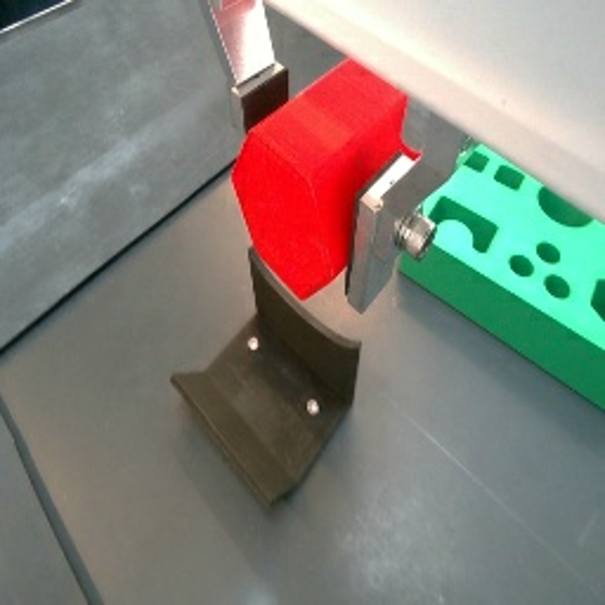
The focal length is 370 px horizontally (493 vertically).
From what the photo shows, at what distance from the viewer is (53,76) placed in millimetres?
405

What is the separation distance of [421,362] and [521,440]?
0.307ft

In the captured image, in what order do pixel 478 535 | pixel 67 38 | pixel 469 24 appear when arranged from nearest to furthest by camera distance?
1. pixel 469 24
2. pixel 478 535
3. pixel 67 38

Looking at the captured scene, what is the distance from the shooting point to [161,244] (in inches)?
17.26

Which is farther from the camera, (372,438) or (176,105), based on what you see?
(176,105)

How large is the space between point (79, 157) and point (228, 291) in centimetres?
20.6

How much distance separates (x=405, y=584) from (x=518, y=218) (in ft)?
0.92

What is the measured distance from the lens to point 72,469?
315 millimetres

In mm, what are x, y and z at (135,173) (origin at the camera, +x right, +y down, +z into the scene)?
(-191, -115, 438)

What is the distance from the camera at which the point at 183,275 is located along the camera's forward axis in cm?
41.4

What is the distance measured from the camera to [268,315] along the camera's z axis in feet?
1.18

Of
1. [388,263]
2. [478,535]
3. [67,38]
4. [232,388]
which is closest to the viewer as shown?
[388,263]

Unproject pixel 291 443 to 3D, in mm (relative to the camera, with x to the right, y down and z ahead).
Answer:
(-3, 89, 311)

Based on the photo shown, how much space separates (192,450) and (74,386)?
0.13 metres

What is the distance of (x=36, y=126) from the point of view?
15.56 inches

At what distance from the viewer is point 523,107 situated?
2.39 inches

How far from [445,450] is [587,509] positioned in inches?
4.20

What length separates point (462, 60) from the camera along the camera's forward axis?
6.5cm

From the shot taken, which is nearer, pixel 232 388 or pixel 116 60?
pixel 232 388

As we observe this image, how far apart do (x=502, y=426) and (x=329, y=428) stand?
0.493ft

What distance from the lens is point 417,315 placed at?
37.7 centimetres

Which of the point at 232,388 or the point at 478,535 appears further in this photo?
the point at 232,388

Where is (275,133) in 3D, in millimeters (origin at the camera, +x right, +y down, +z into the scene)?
(-7, -41, 119)
